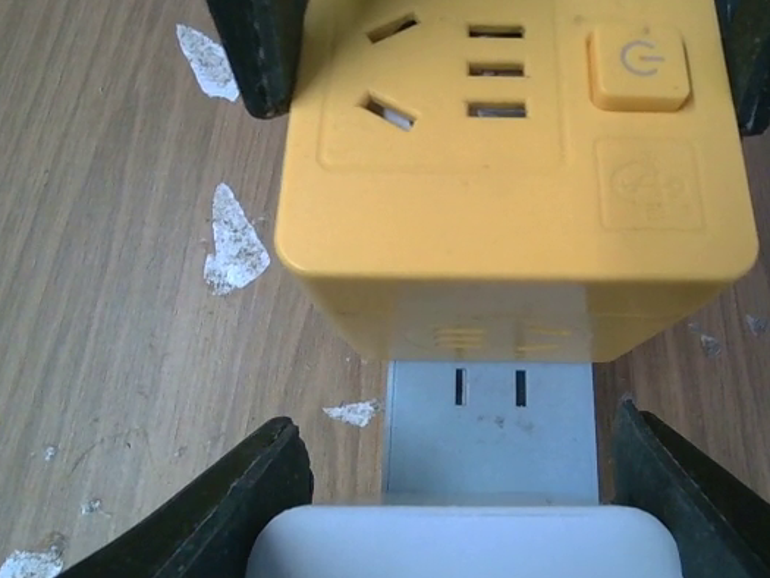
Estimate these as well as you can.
When the grey power strip near column 496, row 432 is moved to the switch button near column 637, row 62, does it go right or left in the photo? Format: JSON
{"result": "right"}
Quick one: in the image, is the switch button near column 637, row 62 down or up from the grey power strip near column 496, row 432? Format: JSON
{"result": "up"}
Is the grey power strip near column 496, row 432 a place that the switch button near column 637, row 62 reaches by moving closer to the camera or farther from the camera? Format: JSON
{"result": "farther"}
